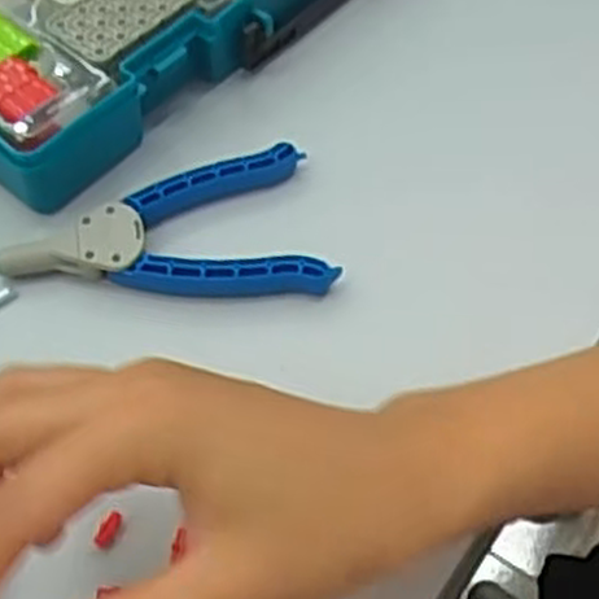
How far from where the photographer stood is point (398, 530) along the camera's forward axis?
0.884 feet

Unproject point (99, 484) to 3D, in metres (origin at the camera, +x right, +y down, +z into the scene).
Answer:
(-0.050, 0.046, 0.251)

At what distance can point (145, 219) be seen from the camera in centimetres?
40.2

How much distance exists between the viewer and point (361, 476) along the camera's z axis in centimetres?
26.7

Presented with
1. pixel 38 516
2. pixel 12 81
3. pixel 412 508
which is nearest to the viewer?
pixel 38 516

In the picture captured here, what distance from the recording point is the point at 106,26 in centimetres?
41.5

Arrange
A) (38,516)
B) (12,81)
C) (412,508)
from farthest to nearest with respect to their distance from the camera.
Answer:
(12,81), (412,508), (38,516)

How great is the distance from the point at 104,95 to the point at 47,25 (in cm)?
4.6

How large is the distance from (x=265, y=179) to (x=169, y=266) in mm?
62

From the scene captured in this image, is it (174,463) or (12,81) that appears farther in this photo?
(12,81)

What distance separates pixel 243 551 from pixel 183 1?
0.26 metres

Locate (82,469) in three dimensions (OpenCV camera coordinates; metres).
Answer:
(-0.055, 0.042, 0.250)

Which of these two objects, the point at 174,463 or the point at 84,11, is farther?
the point at 84,11

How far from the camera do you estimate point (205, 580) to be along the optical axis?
253mm

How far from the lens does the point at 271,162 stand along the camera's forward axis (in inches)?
16.26

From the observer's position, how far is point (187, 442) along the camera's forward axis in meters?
0.25

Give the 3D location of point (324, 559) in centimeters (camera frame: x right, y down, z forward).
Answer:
(0.6, 6.6, 26.1)

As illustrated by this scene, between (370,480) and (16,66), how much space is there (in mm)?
241

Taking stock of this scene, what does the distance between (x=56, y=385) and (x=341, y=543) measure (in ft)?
0.29

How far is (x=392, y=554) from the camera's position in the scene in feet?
0.88

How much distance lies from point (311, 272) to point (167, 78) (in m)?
0.11

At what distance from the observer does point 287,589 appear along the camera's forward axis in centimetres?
25.8
